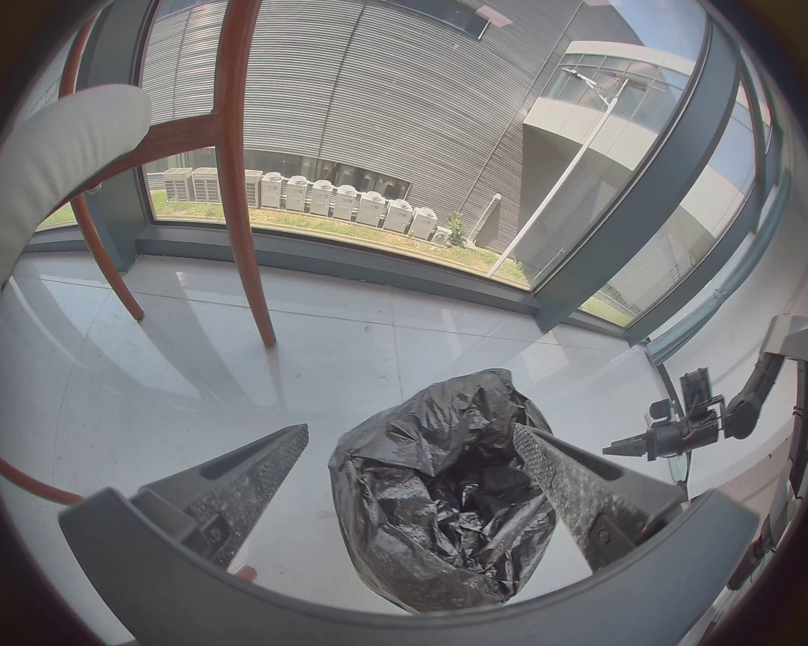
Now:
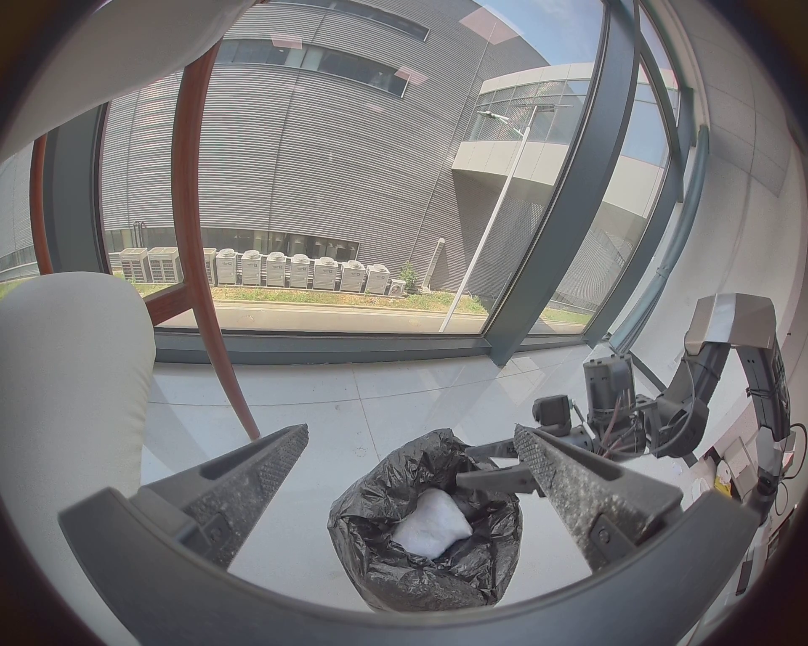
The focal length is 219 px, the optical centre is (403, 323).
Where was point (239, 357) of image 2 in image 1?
[268, 257]
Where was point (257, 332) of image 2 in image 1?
[293, 235]
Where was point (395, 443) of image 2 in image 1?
[422, 381]
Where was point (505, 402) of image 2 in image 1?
[541, 370]
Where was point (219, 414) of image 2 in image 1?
[235, 314]
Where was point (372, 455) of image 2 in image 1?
[395, 388]
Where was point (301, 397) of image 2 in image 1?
[329, 310]
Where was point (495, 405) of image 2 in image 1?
[531, 370]
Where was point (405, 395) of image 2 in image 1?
[442, 333]
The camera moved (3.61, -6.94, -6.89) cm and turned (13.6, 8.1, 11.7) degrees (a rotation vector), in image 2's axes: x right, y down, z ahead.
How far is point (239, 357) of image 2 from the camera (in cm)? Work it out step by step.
Same point in image 1: (268, 257)
Lens distortion: too large to triangulate
Depth ≈ 51.2 cm
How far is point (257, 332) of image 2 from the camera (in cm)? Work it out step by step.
Same point in image 1: (293, 235)
Lens distortion: too large to triangulate
Depth ≈ 58.2 cm
